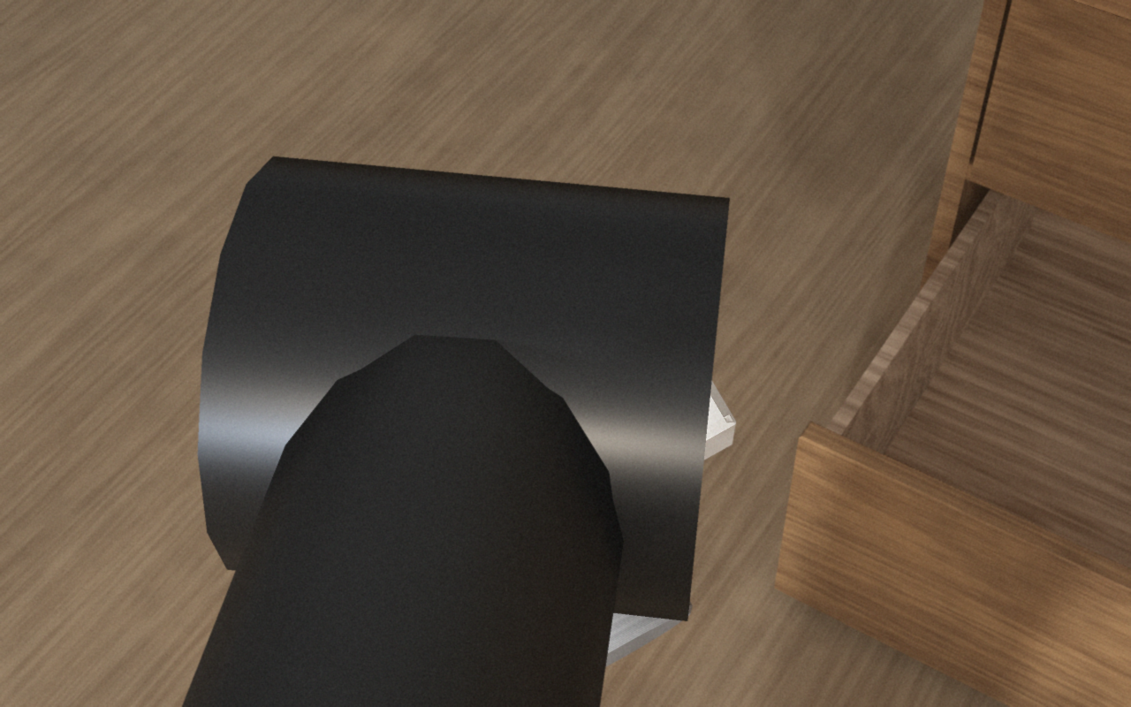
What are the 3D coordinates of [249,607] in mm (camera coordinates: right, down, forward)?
(-54, 43, 295)

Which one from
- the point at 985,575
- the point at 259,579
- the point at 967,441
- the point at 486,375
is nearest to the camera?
the point at 259,579

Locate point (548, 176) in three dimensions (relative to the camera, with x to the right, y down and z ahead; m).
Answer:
(-0.011, -0.114, 1.117)

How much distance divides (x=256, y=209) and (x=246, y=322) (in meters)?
0.027

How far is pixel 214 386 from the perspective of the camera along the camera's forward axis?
0.347 metres

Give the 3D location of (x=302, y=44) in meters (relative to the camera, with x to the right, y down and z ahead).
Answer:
(-0.183, -0.215, 1.206)

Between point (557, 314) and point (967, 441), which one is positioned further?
point (967, 441)

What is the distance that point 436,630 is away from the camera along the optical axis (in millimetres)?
282

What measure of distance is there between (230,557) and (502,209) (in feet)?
0.313

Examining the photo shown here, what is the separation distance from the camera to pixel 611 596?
1.091 feet

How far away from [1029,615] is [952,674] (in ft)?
0.251

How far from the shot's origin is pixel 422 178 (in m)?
0.376

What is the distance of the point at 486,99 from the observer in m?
1.168

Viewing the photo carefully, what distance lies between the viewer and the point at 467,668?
0.279 metres

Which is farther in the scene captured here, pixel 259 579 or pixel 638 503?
pixel 638 503

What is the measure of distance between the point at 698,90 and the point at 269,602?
0.920 metres

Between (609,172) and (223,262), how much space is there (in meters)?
0.781

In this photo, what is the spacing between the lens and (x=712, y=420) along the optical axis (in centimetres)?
50.8

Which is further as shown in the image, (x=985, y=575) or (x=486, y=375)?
(x=985, y=575)

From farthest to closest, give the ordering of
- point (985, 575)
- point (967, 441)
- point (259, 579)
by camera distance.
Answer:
1. point (967, 441)
2. point (985, 575)
3. point (259, 579)

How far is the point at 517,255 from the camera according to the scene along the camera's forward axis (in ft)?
1.152

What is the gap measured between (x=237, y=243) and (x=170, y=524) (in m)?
0.606

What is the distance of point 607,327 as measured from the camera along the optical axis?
0.343 metres
